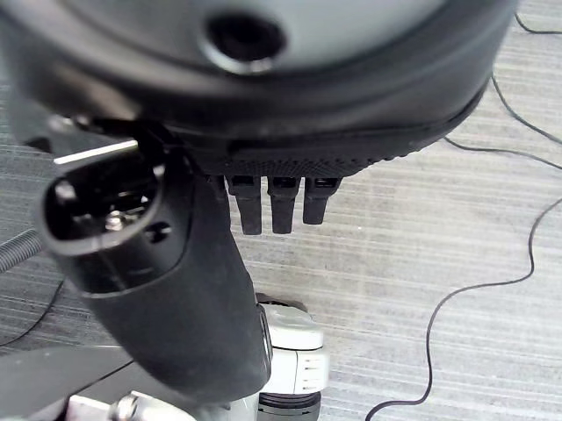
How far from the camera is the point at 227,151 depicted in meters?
0.066

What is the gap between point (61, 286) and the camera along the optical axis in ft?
2.299

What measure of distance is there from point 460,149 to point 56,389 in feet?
2.500

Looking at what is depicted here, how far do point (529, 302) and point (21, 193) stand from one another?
1.318 meters

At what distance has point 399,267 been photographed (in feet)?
1.998

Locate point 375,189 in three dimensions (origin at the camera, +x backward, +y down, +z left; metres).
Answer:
(-0.634, -0.073, -0.229)

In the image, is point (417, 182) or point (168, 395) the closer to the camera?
point (168, 395)

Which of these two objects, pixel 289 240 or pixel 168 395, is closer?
pixel 168 395

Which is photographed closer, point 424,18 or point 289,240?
point 424,18

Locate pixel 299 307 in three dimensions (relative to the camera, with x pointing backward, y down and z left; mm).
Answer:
(-632, 208, -46)

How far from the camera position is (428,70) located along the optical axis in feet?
0.166

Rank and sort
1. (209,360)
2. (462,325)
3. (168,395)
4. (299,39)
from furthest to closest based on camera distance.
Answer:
(462,325), (168,395), (209,360), (299,39)

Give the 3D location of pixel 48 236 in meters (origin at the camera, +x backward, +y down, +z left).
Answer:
(-0.044, 0.003, 0.038)

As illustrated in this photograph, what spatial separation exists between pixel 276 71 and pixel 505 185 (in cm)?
75.0

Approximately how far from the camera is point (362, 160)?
0.252 feet

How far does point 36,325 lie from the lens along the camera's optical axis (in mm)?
701

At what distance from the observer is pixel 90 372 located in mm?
148

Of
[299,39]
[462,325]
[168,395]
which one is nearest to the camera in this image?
[299,39]

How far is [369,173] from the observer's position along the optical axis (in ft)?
2.100

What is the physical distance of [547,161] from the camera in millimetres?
587

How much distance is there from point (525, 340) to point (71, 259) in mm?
794

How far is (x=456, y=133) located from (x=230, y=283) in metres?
0.728
